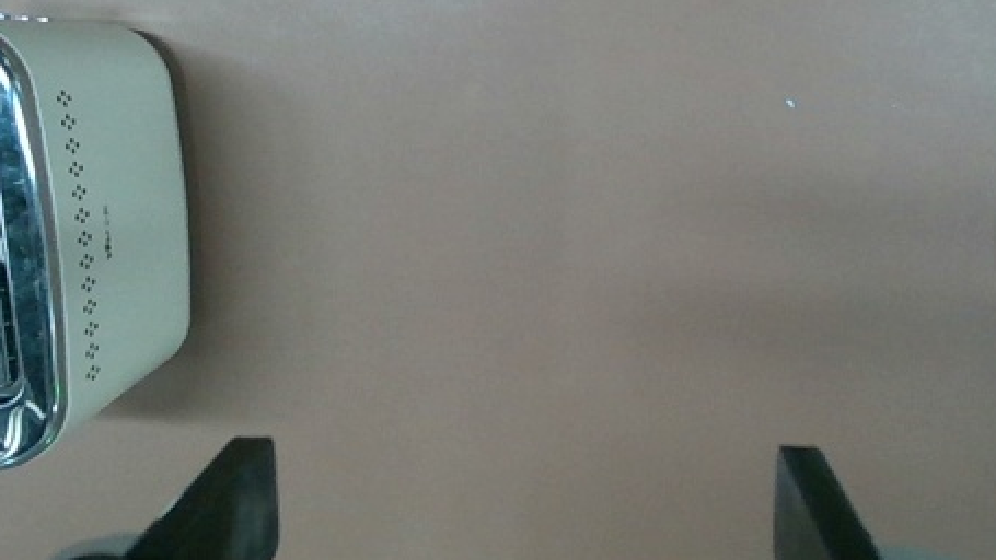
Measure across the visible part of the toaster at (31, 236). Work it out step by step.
Physical size ≈ 24.7 cm
Opposite edges: (31, 18), (31, 456)
Size in the image = 456 − 18 = 438 px
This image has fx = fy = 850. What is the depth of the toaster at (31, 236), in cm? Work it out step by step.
Distance = focal length × physical size / size in the image = 850 × 24.7 / 438 = 47.9 cm
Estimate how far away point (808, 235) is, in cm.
62.2
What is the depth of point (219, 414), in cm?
63.8
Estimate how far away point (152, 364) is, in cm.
57.0
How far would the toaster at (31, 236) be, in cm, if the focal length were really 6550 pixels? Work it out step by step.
Distance = focal length × physical size / size in the image = 6550 × 24.7 / 438 = 369.4 cm
